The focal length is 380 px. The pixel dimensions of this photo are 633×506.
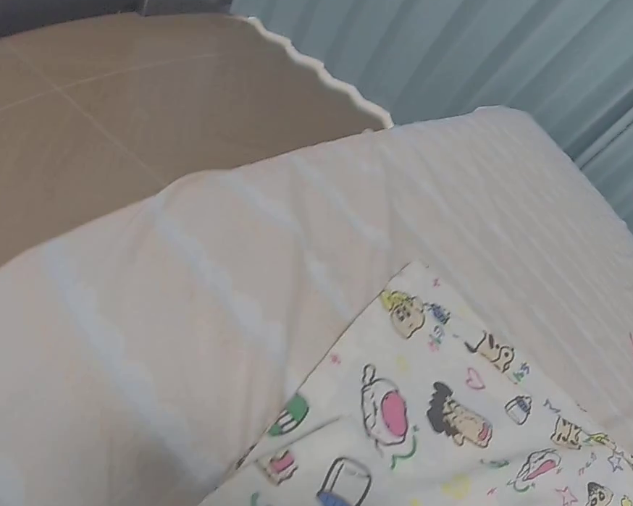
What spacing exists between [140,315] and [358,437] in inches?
5.54

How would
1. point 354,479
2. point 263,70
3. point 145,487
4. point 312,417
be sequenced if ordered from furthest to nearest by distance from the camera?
1. point 263,70
2. point 312,417
3. point 354,479
4. point 145,487

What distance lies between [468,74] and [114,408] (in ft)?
5.129

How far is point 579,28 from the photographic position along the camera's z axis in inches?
41.27

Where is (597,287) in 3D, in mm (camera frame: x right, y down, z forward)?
(480, 37, 539)

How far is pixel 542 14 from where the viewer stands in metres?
1.106

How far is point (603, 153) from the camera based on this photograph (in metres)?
1.137

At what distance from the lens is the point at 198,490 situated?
15.3cm

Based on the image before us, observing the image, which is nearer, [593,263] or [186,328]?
[186,328]

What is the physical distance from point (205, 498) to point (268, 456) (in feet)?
0.124

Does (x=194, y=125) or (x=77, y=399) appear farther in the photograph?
(x=194, y=125)

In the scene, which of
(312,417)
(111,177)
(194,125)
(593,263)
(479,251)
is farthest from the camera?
(194,125)

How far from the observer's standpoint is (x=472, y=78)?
1.355 meters

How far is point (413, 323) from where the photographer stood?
11.33 inches

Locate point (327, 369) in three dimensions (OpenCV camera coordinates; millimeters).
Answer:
(6, 71, 224)

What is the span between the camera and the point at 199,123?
3.618ft

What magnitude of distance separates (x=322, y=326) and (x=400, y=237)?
148 millimetres

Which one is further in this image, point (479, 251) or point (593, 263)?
point (593, 263)

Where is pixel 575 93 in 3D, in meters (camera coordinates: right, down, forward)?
(0.875, -0.626, 1.137)

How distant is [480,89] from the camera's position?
53.20 inches

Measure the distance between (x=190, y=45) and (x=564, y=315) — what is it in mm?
1567

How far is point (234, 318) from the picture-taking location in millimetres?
226

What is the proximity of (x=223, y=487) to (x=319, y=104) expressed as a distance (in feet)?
4.943
